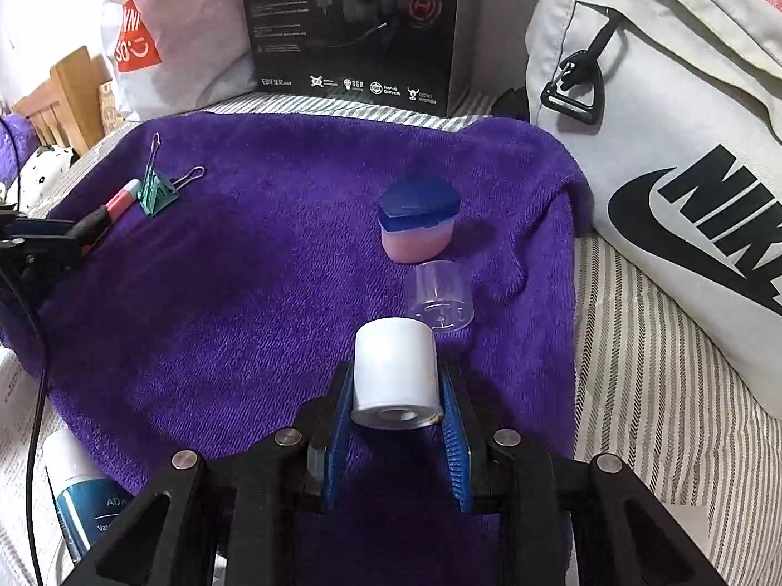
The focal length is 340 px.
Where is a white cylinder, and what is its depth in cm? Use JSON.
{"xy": [395, 357], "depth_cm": 10.5}
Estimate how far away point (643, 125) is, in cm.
11.9
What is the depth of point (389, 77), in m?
0.253
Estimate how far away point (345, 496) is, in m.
0.101
